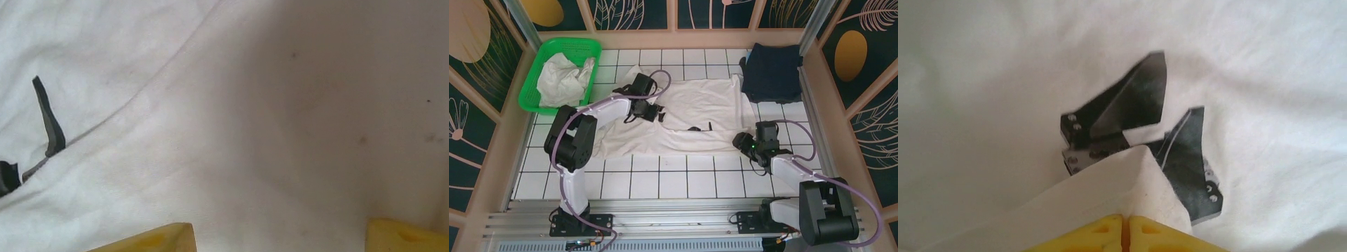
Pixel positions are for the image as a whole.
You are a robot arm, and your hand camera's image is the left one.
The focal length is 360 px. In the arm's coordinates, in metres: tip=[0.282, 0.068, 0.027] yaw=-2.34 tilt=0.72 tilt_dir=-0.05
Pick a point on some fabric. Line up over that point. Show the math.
Fabric: at (299, 65)
Where the gripper would land: (308, 224)
Offset right in the image ≈ -0.001 m
Offset up in the image ≈ 0.047 m
Image right, in the arm's axes = (cos(yaw), sin(yaw)) = (cos(-2.34), sin(-2.34)) = (-0.696, -0.718)
Image up, in the arm's axes = (-sin(yaw), cos(yaw)) = (0.718, -0.696)
Move = offset right × image right + offset up × image up = -0.001 × (-0.696, -0.718) + 0.047 × (0.718, -0.696) = (0.034, -0.032) m
Goal = tip + move = (0.282, 0.068) + (0.034, -0.032) = (0.316, 0.036) m
Distance to move = √(0.034² + (-0.032)²) = 0.047 m
Lined up to begin with (within 0.02 m)? 0.047 ≥ 0.02, so no
